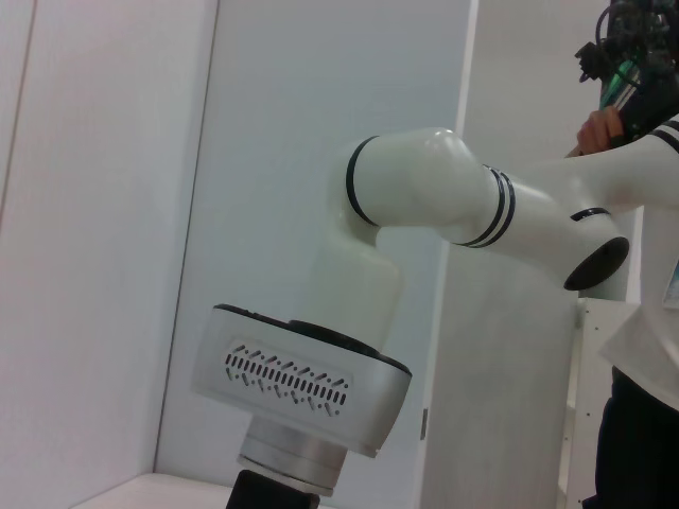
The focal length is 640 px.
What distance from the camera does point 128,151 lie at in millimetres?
815

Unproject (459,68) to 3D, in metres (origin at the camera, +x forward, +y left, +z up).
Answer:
(0.948, -0.186, 0.276)

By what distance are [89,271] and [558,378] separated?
1.450 m

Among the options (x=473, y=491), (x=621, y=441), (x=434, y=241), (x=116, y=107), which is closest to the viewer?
(x=116, y=107)

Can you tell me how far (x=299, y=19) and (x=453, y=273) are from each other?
103.4cm

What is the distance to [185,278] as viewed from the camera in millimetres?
977

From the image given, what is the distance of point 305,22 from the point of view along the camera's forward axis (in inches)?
39.21

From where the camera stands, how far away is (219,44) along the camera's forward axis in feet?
3.330

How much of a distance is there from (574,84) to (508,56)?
223 mm

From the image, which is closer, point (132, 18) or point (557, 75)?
point (132, 18)

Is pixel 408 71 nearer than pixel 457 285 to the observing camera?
Yes

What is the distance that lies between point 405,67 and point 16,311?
624mm

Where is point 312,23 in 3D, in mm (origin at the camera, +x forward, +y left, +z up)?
(993, 31, 358)

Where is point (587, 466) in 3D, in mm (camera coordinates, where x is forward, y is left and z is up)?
(1765, -688, -566)

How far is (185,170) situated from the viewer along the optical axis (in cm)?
96.3

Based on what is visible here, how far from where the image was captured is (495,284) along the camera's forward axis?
1.863m

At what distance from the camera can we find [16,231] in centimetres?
63.4

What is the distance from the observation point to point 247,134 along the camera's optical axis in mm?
990

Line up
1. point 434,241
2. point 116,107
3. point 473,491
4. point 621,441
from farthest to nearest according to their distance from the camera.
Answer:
point 473,491, point 621,441, point 434,241, point 116,107

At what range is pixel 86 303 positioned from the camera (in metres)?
0.754

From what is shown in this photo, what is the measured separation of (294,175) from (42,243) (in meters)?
0.398

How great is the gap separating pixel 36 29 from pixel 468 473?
1.575 m

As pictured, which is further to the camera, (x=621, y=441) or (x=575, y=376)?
(x=575, y=376)
